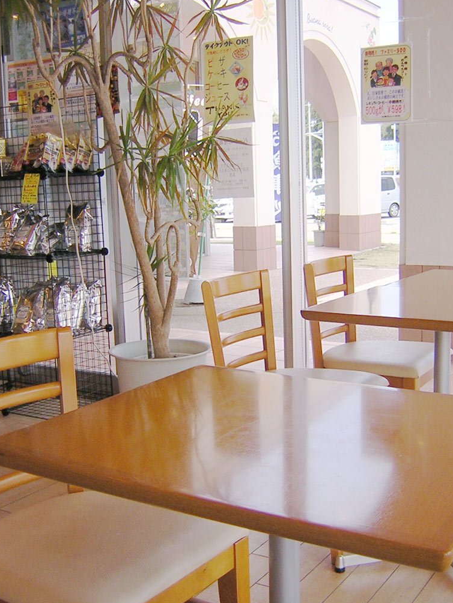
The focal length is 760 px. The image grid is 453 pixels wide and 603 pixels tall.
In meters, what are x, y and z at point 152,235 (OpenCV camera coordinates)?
(-0.35, -0.31, 3.54)

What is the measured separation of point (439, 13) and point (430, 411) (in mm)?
3240

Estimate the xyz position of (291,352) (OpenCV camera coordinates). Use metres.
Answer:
(0.37, 0.29, 4.34)

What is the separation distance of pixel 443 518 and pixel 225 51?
11.9 feet

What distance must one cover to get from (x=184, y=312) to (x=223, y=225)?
594mm

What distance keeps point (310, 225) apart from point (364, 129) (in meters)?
0.61

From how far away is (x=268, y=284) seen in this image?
270cm

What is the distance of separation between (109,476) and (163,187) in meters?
2.38

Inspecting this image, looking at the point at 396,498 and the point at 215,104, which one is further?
the point at 215,104

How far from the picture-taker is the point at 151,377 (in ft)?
11.2

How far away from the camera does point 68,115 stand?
13.8 ft

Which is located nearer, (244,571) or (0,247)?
(244,571)

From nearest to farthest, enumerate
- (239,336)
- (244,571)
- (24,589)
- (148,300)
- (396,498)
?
(396,498) → (24,589) → (244,571) → (239,336) → (148,300)

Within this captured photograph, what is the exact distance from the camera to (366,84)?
4.02m

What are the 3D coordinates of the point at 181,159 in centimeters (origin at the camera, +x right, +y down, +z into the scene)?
(-20, -63, 335)

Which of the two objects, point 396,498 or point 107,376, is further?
point 107,376

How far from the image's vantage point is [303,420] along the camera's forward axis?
139cm

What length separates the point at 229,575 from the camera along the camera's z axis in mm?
1587

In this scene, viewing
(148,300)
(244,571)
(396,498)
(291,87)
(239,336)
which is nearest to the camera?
(396,498)

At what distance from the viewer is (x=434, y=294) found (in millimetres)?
2575

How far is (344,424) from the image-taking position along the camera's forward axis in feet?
4.44

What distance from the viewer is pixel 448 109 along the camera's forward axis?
4.13 metres

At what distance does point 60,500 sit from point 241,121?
2.92 metres
